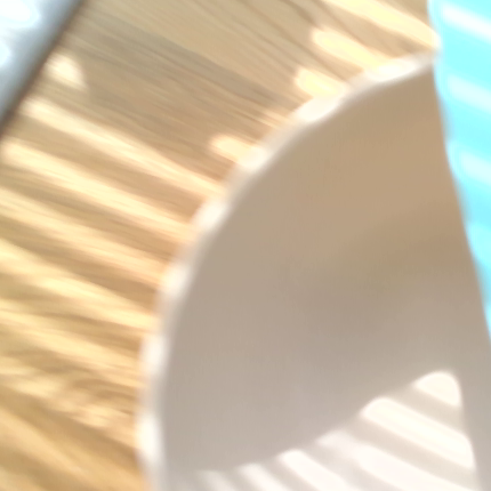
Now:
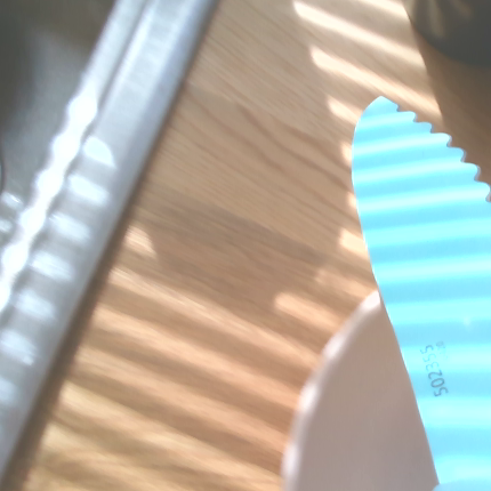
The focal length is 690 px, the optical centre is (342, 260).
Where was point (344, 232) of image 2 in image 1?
[301, 70]
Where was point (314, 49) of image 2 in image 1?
out of view
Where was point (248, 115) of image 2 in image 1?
out of view
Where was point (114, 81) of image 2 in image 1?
out of view
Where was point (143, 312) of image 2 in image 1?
[60, 150]
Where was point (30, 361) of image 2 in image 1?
out of view
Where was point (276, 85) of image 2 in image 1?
out of view
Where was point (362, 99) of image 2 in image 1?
out of view
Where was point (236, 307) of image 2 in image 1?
[169, 150]
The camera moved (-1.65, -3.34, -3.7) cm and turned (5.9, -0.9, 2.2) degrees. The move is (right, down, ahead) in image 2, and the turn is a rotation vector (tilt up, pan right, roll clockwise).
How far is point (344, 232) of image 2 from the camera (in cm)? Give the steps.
Match in image 1: (301, 70)
Lens distortion: small
Without the rotation = (301, 70) rotated by (-5.9, 0.9, -2.2) degrees = (307, 146)
Parallax in y = 146 - 232 = -86 px
Pixels from centre = 146 - 260 = -114 px
Depth = (focal length * move down - pixels from centre * move ahead) / parallax = (690 * (-3.34) - (-114) * (-3.7)) / (-86) = (-2304.6 - 421.8) / (-86) = -2726.4 / (-86) = 31.7 cm
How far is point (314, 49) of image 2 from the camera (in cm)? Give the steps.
Match in image 1: out of view, so can't triangulate
Estimated depth: about 33.2 cm
